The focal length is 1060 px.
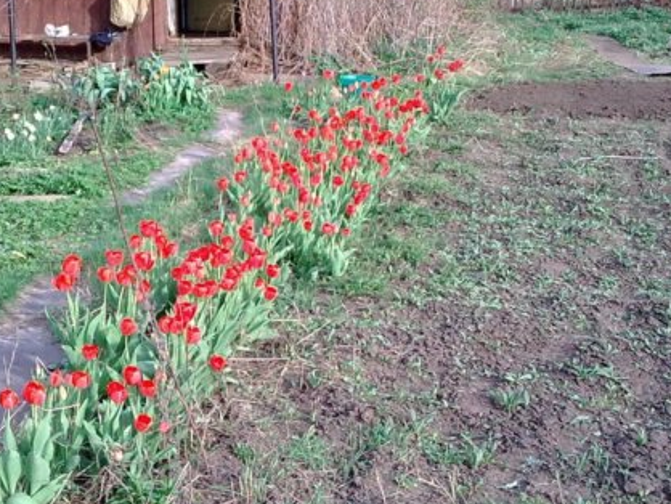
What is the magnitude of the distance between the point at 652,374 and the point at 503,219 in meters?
2.31

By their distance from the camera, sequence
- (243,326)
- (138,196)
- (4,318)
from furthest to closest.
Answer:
(138,196), (4,318), (243,326)

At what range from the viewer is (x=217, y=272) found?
13.5 feet

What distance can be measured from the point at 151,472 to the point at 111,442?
21cm

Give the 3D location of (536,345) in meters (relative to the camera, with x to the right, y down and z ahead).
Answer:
(0.88, 0.41, 4.69)

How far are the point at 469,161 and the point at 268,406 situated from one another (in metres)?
4.51

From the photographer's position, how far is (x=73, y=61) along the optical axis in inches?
524

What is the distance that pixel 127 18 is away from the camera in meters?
12.4

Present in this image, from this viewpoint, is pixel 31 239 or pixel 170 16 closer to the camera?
pixel 31 239

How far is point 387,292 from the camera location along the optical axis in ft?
17.3

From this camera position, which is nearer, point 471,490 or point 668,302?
point 471,490

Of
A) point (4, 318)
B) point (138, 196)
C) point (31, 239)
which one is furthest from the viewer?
point (138, 196)

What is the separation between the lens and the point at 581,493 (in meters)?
3.52

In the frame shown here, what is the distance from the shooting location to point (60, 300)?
5273 mm

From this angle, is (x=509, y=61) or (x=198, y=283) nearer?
(x=198, y=283)

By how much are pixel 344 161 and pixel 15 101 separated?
4.86 metres

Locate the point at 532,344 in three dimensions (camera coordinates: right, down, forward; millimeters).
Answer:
(861, 405, 4700)

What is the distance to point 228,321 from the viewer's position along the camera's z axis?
4040mm

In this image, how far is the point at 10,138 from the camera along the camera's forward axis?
7991 millimetres

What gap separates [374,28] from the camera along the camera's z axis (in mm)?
13087

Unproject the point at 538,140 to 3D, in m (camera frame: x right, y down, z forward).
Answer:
(1.72, -0.95, 9.10)

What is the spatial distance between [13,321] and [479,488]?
2.51 m

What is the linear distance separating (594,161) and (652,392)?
435 cm
